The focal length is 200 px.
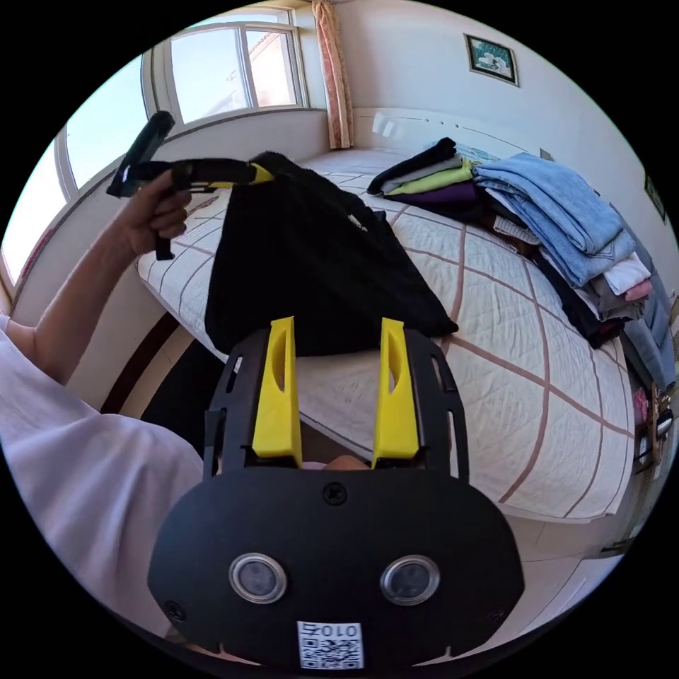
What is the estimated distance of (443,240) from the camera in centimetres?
39.2

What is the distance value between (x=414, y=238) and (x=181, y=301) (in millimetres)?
581

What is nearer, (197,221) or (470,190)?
(470,190)

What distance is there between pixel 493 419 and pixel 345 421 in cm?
19.4

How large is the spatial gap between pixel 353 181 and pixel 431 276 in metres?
0.701

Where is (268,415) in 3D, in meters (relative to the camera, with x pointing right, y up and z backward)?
(-0.027, -0.026, -0.069)

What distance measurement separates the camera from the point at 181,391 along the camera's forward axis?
365 millimetres

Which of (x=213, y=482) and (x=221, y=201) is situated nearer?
(x=213, y=482)

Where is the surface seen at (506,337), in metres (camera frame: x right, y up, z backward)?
(0.257, 0.014, -0.243)

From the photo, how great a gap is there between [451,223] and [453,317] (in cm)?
38.4

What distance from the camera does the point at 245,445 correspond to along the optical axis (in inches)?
2.37

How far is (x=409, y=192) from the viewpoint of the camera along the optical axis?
486 mm

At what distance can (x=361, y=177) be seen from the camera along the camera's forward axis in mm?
714

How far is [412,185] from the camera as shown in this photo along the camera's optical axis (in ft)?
1.528

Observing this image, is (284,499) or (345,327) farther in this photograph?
(345,327)

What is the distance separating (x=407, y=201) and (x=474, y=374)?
0.575m

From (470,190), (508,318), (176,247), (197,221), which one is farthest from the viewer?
(197,221)

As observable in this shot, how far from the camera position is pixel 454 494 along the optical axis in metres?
0.042

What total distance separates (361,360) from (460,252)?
1.136 feet

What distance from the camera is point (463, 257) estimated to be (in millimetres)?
353

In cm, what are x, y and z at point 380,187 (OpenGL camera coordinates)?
(13.3, 52.6, -52.1)

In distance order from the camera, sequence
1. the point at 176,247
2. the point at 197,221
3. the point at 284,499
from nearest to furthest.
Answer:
the point at 284,499, the point at 176,247, the point at 197,221

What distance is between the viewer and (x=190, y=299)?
1.224 feet
